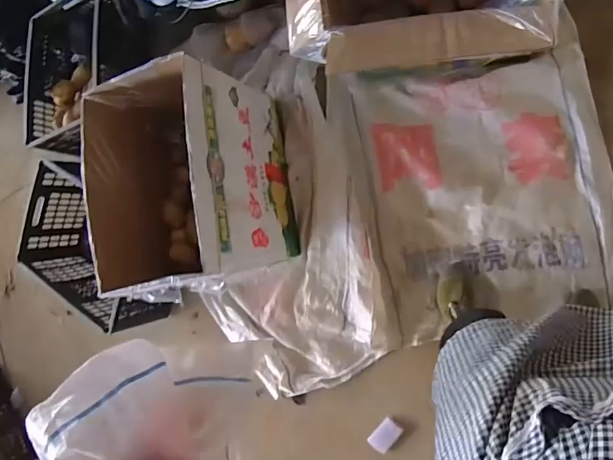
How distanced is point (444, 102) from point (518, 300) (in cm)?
51.7

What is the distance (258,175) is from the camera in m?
1.13

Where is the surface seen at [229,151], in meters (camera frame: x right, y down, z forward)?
(-0.164, -0.163, 1.013)

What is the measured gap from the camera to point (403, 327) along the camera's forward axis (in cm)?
120.2

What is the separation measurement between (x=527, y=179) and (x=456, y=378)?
26.74 inches

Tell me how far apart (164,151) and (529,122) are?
916 mm

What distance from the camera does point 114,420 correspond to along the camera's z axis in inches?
22.39

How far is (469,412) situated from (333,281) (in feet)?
2.48

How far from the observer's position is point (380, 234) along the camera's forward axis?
48.01 inches

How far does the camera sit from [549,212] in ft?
3.58

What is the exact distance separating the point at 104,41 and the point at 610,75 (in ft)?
4.45

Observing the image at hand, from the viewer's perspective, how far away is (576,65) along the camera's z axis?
102.2 centimetres

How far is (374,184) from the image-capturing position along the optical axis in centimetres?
121.8

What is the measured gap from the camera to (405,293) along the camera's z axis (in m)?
1.20

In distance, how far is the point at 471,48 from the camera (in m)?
0.77

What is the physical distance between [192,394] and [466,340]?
41.1cm

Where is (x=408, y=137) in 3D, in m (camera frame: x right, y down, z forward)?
(0.251, -0.232, 1.199)

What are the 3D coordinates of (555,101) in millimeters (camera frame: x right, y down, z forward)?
(592, -321, 1050)
